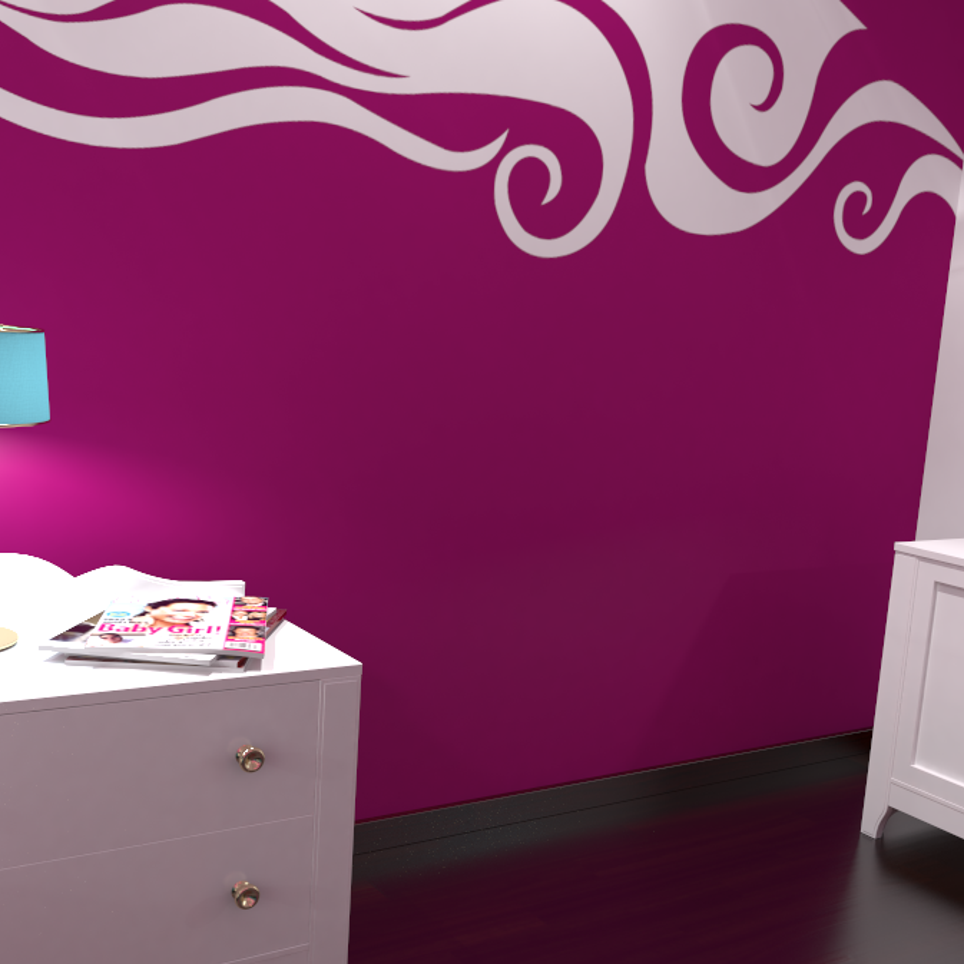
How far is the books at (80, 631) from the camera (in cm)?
174.3
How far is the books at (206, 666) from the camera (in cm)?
175.2
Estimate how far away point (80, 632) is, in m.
1.757
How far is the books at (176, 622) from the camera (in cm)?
175.2
